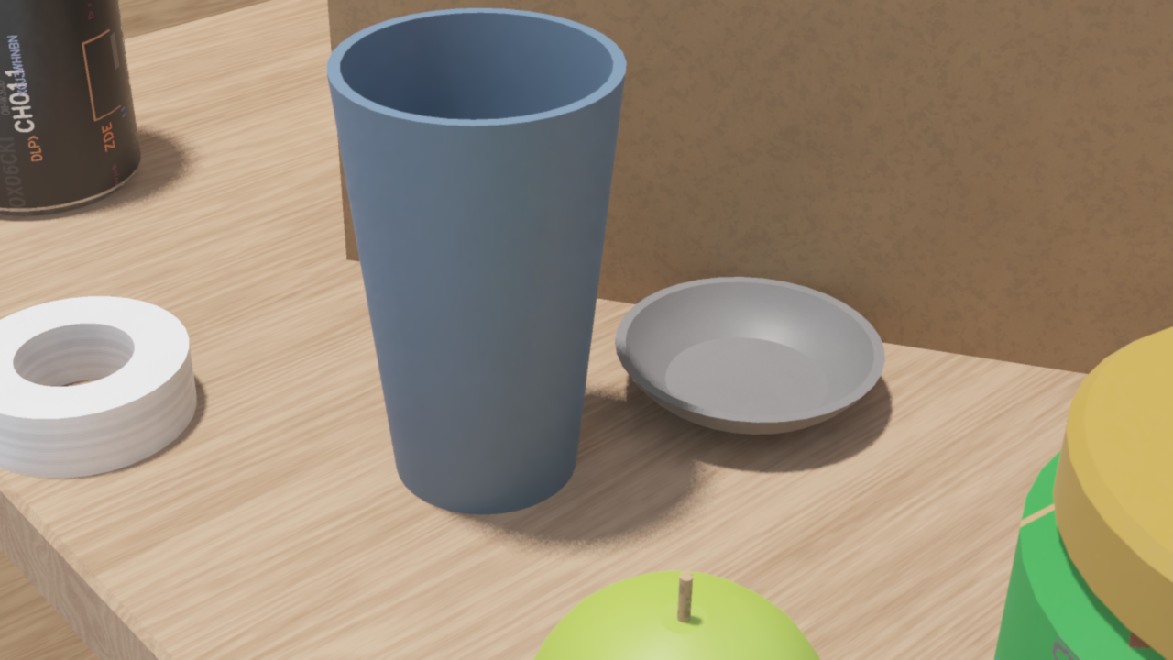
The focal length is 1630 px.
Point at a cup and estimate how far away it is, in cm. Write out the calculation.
Location: (480, 238)
Opposite edges: (358, 244), (599, 275)
Size in the image = √((599 − 358)² + (275 − 244)²) = 243 px
Real size ≈ 5.8 cm
Depth = focal length × real size / size in the image = 1630 × 5.8 / 243 = 38.9 cm
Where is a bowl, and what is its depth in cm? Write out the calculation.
Location: (750, 354)
Opposite edges: (618, 355), (883, 355)
Size in the image = 883 − 618 = 265 px
Real size ≈ 7.4 cm
Depth = focal length × real size / size in the image = 1630 × 7.4 / 265 = 45.5 cm
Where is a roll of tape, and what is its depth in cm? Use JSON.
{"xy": [98, 410], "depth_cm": 42.0}
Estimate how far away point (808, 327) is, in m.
0.478
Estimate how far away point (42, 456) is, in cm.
42.3
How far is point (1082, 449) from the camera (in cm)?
21.9
